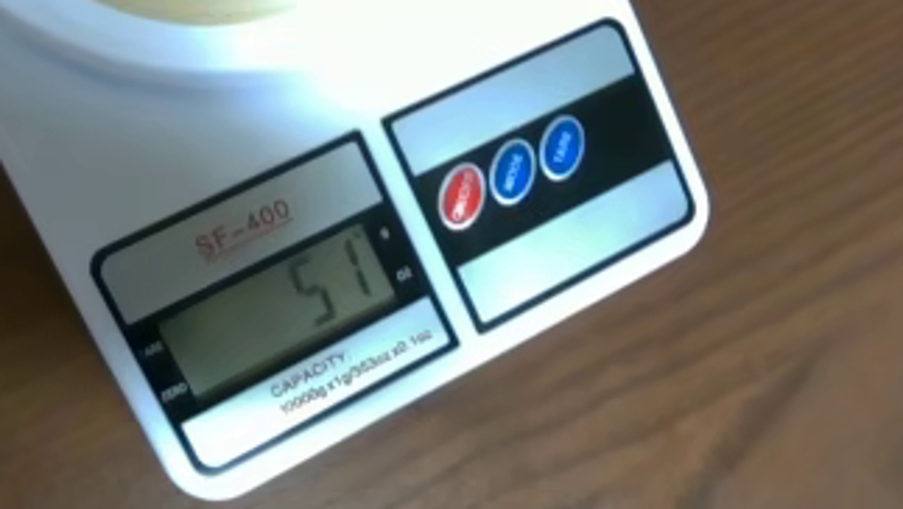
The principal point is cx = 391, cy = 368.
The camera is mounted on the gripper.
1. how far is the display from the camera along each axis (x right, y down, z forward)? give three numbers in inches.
(-1.1, -0.4, 8.0)
